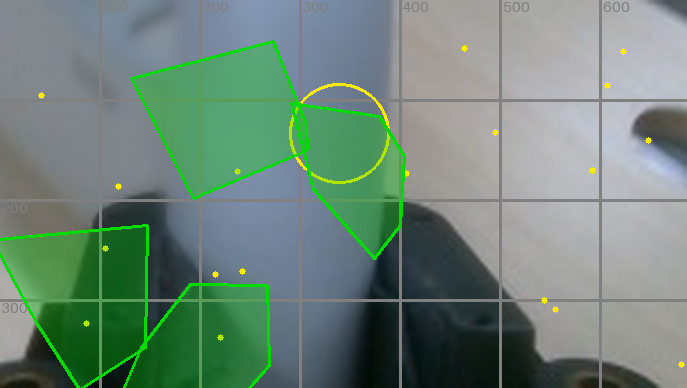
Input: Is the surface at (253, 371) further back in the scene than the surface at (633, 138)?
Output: no
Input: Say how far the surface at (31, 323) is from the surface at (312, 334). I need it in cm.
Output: 21.6 centimeters
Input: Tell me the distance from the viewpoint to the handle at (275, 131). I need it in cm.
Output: 8.3 centimeters
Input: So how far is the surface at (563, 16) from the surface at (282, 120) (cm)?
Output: 38.9 centimeters
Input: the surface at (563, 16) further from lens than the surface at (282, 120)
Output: yes
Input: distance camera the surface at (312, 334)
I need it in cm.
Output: 8.8 centimeters
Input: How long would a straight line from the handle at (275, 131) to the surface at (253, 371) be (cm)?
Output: 2.6 centimeters
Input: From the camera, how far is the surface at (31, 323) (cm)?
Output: 27.3 centimeters
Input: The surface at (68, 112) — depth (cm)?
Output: 24.9 centimeters
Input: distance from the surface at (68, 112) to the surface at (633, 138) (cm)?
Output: 26.3 centimeters
